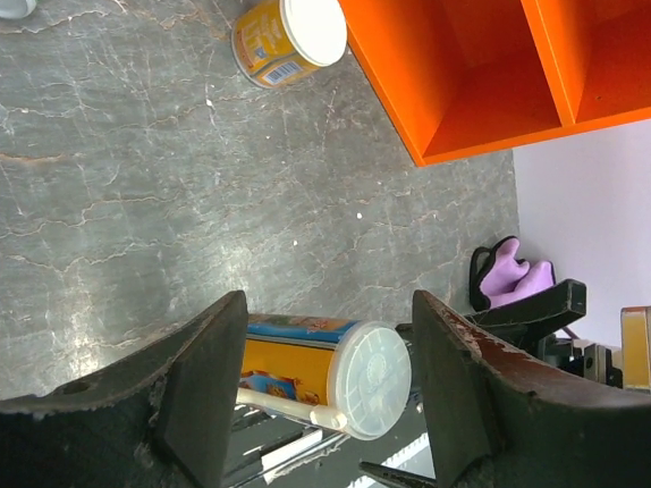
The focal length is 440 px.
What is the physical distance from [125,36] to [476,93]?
453mm

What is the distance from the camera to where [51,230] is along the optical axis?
264 millimetres

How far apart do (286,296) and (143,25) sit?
23.6 cm

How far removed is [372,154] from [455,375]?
0.425 metres

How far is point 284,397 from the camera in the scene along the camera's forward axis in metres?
0.264

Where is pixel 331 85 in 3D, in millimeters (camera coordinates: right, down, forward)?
(6, -163, 454)

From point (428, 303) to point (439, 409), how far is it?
2.9 cm

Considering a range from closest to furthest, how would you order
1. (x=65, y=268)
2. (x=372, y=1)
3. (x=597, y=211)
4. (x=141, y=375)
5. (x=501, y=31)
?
(x=141, y=375), (x=65, y=268), (x=372, y=1), (x=501, y=31), (x=597, y=211)

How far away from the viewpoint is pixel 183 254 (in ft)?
1.064

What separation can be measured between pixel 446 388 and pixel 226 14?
1.194 feet

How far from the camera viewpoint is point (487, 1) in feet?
1.932

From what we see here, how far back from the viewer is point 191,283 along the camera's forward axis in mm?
327

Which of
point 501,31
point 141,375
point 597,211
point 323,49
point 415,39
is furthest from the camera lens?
point 597,211

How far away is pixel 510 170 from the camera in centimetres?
79.6

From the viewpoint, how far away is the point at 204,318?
4.64 inches

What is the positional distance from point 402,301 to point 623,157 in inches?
20.03

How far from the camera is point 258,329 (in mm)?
293

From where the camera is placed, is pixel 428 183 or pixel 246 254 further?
pixel 428 183

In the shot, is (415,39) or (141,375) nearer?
(141,375)

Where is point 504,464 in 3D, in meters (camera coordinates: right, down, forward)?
(0.027, 0.034, 0.066)

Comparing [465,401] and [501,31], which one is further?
[501,31]

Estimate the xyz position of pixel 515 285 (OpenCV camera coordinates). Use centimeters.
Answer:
(30.8, 6.7, 71.1)

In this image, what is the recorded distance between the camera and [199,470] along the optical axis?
98 mm
